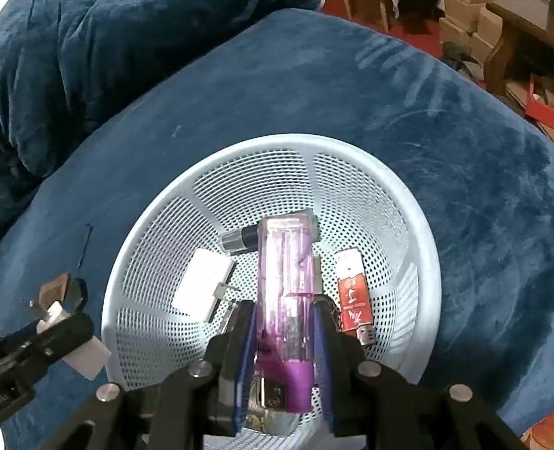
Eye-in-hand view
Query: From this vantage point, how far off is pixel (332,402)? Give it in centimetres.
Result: Somewhere near 6.8 cm.
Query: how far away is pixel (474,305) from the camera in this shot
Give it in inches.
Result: 7.6 in.
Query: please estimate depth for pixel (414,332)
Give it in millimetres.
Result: 140 mm from the camera.
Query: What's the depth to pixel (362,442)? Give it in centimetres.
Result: 11.7 cm from the camera.
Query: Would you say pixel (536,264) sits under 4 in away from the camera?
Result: no
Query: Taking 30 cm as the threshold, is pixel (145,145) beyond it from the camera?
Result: yes
